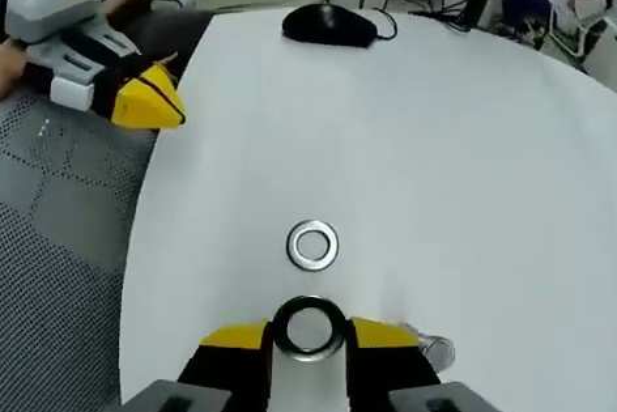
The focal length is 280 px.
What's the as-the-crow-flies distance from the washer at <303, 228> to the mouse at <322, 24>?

24 centimeters.

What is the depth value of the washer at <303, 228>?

20 centimeters.

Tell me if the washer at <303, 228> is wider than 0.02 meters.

Yep.

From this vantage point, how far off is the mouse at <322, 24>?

27 centimeters.

